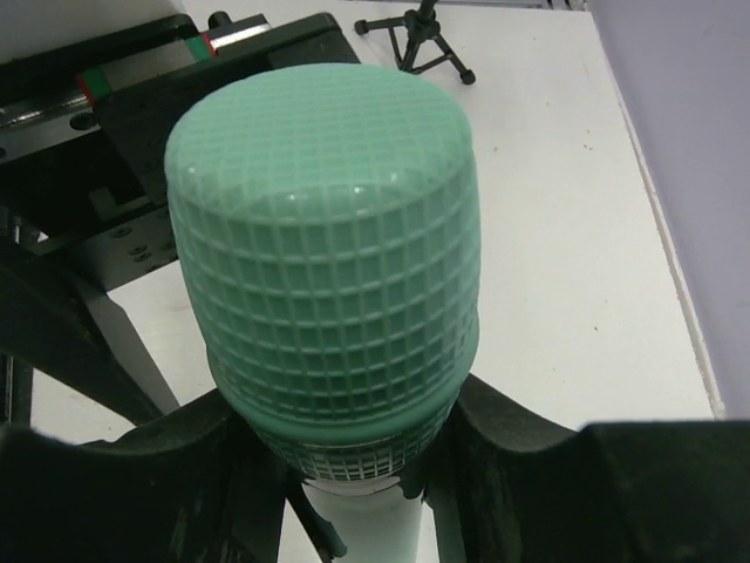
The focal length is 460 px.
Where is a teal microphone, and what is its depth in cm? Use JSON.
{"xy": [322, 235], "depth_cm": 5.5}
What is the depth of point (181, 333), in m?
0.448
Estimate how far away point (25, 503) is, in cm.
3.5
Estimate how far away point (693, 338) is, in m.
0.550
